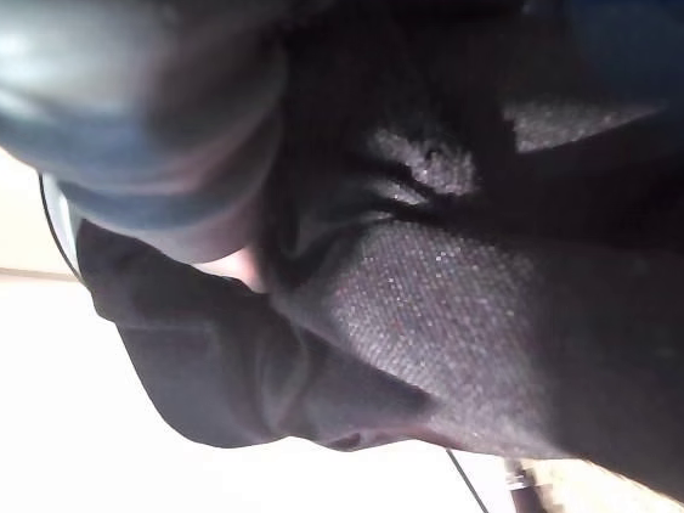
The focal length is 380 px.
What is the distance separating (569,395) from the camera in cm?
7.6

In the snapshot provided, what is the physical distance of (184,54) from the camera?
0.066m

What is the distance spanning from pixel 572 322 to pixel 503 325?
1.1cm

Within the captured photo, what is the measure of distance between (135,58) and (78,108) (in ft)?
0.050

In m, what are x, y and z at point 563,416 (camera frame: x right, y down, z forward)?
(0.046, 0.033, 0.082)

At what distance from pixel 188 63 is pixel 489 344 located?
7.4 centimetres

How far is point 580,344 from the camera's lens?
0.065m

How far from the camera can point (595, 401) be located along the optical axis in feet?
0.240

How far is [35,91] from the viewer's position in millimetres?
64

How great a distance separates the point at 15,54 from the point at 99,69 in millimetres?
12

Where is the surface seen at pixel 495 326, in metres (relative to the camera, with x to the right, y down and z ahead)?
(0.028, 0.013, 0.071)

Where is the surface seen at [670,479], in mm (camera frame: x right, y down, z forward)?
(56, 38, 67)

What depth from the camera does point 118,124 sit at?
7.1 cm

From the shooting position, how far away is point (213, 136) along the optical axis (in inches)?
3.04

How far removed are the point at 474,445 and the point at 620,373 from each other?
0.136ft

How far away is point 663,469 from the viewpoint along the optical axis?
0.223 feet

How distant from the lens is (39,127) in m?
0.070

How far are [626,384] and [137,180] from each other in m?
0.095
